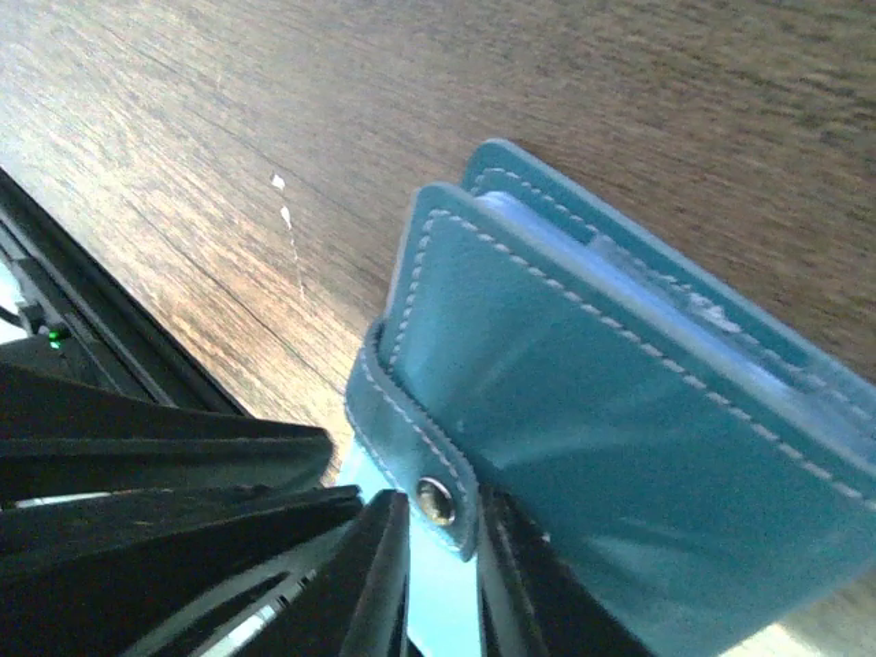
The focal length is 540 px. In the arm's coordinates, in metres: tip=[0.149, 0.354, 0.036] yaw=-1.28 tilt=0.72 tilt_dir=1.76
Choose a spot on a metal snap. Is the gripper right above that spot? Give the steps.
Metal snap: at (433, 498)
Spot straight below the gripper: (447, 518)
Offset right in the picture ≈ -0.004 m
Offset up in the picture ≈ 0.002 m
Picture right, in the arm's axes = (cos(yaw), sin(yaw)) = (cos(-1.28), sin(-1.28)) = (0.287, -0.958)
Picture up, in the arm's axes = (-sin(yaw), cos(yaw)) = (0.958, 0.287)
Move = offset right · picture right + offset up · picture up = -0.004 · (0.287, -0.958) + 0.002 · (0.958, 0.287) = (0.001, 0.004) m
Goal = tip + move = (0.149, 0.354) + (0.001, 0.004) = (0.150, 0.358) m
Length of the move = √(0.001² + 0.004²) = 0.004 m
Lined up (within 0.02 m)? 0.004 < 0.02, so yes
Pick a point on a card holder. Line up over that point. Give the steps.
Card holder: at (552, 359)
Spot straight below the gripper: (447, 518)
Offset right in the picture ≈ 0.015 m
Offset up in the picture ≈ 0.034 m
Picture right, in the arm's axes = (cos(yaw), sin(yaw)) = (cos(-1.28), sin(-1.28)) = (0.287, -0.958)
Picture up, in the arm's axes = (-sin(yaw), cos(yaw)) = (0.958, 0.287)
Move = offset right · picture right + offset up · picture up = 0.015 · (0.287, -0.958) + 0.034 · (0.958, 0.287) = (0.037, -0.005) m
Goal = tip + move = (0.149, 0.354) + (0.037, -0.005) = (0.186, 0.349) m
Length of the move = √(0.037² + (-0.005)²) = 0.037 m
Lined up before the move (within 0.02 m)? 0.037 ≥ 0.02, so no
